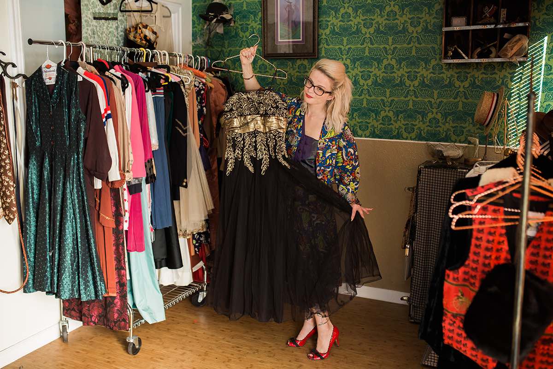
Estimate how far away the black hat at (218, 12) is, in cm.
378.1
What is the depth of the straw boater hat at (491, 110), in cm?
286.9
